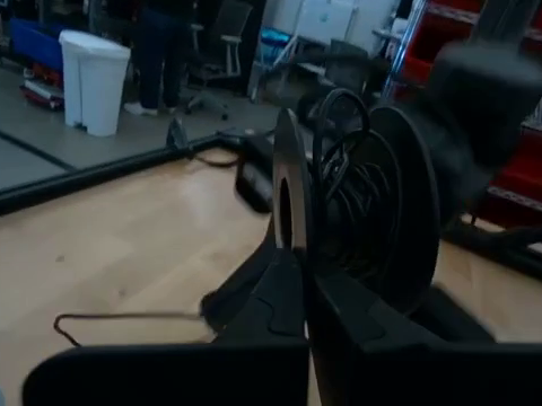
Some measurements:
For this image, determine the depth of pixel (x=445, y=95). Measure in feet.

Maybe 0.7 feet.

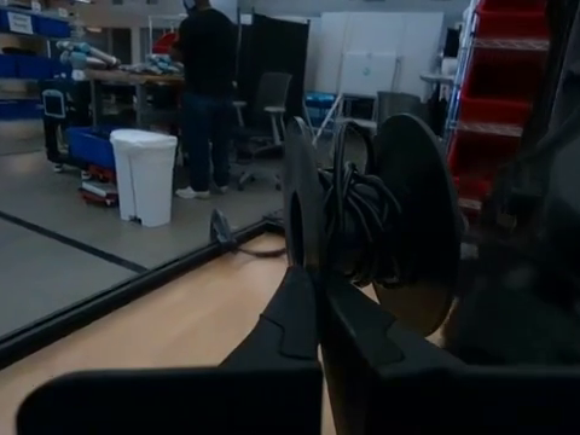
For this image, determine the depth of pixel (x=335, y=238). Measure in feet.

Maybe 0.4 feet.

